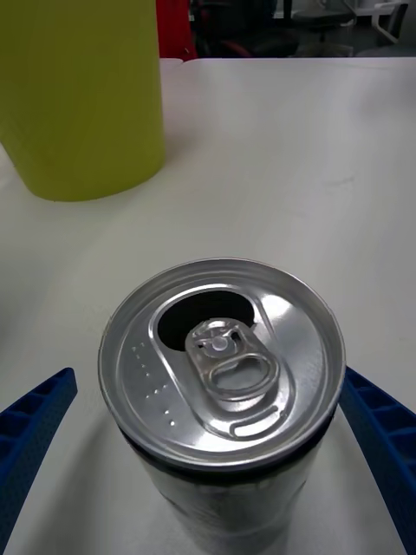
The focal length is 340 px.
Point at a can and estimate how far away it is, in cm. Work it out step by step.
Position in the image: (229, 394)
Edges: (140, 456), (340, 331)
Apparent span = √((340 − 140)² + (456 − 331)²) = 236 px
Physical span ≈ 4.9 cm
Distance = focal length × physical span / apparent span = 340 × 4.9 / 236 = 7.1 cm
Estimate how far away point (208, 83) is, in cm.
57.6
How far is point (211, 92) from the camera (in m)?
0.542
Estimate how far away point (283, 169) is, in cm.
33.9
